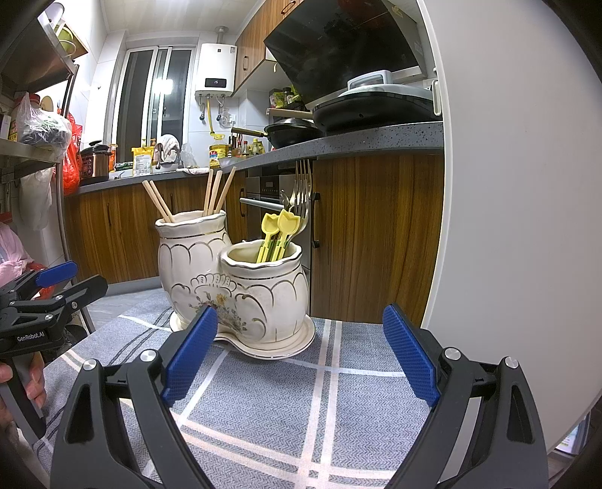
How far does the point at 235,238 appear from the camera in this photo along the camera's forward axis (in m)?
1.41

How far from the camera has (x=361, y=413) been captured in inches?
6.26

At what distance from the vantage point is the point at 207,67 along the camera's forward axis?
1453mm

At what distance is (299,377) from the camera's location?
8.23 inches

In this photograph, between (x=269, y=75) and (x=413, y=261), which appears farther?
(x=269, y=75)

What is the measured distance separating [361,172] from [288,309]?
36.0cm

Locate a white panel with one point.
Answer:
(508, 188)

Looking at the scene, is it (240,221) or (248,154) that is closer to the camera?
(240,221)

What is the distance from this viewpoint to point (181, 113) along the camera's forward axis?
1716mm

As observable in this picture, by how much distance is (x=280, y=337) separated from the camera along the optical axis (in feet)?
0.71

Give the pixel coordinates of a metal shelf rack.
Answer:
(34,150)

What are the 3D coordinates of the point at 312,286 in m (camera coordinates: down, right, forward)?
(0.122, 0.044, 0.701)

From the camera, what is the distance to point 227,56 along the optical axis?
1498mm

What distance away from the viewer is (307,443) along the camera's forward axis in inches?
5.24

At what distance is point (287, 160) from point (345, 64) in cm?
75.5

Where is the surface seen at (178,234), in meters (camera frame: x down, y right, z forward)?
(-0.012, -0.116, 0.204)

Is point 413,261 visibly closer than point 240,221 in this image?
Yes

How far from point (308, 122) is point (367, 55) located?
494mm

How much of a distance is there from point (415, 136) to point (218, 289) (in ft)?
1.16
